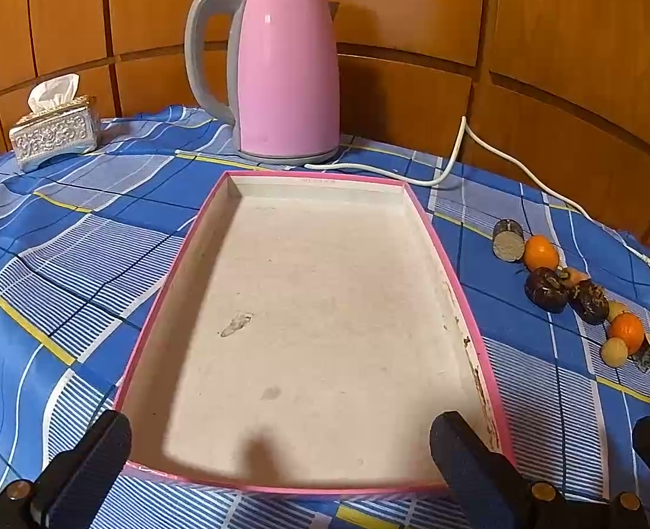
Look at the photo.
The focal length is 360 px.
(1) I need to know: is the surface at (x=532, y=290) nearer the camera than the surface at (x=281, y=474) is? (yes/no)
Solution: no
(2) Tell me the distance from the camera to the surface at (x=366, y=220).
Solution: 34.6 centimeters
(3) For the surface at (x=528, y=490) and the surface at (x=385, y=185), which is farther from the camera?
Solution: the surface at (x=385, y=185)
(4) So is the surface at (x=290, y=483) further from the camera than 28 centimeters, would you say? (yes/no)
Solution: no
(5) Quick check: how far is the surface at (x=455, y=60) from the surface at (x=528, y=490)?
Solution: 57.0 centimeters
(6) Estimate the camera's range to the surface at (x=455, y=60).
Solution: 46.7 centimeters
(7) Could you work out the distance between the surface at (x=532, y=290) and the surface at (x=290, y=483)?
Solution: 25.8 centimeters
